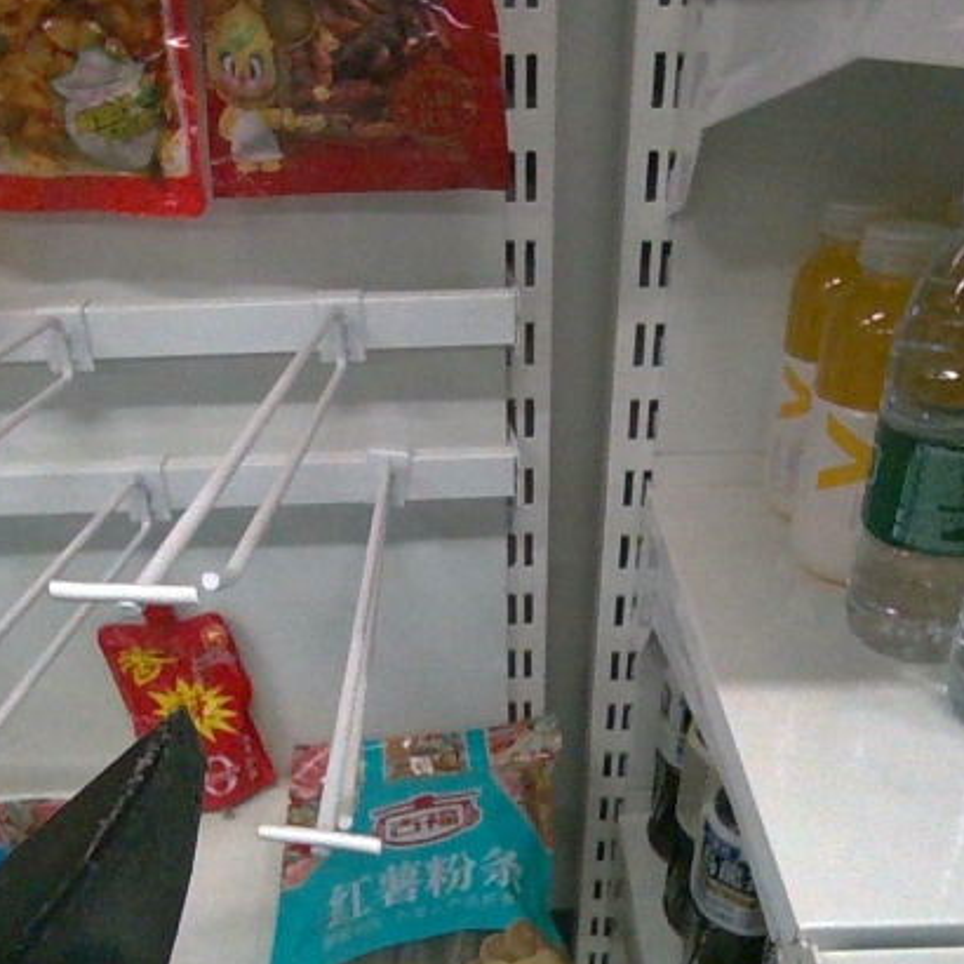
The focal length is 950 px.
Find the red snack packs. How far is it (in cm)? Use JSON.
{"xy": [351, 64], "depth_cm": 42.8}
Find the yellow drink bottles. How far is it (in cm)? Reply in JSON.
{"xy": [833, 393], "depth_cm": 46.1}
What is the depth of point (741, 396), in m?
0.583
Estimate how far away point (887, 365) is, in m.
0.409
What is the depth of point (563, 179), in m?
0.528
